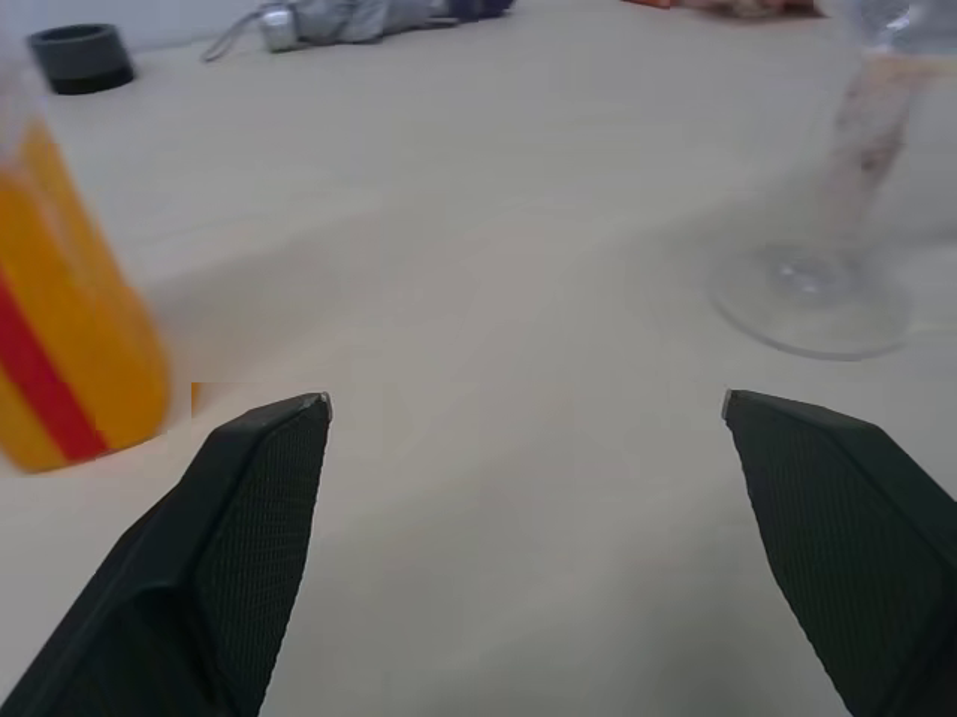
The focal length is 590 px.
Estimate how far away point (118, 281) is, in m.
0.181
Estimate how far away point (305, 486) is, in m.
0.088
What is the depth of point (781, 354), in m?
0.188
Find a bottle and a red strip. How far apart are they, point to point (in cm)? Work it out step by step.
Bottle: pixel (84, 381), depth: about 15.6 cm
Red strip: pixel (24, 359), depth: about 14.4 cm
Gap in the image plane: about 0.9 cm
Depth gap = 15.6 - 14.4 = 1.2 cm
Straight-line distance = sqrt(gap in the image plane^2 + depth gap^2) = sqrt(0.9^2 + 1.2^2) = 1.5 cm
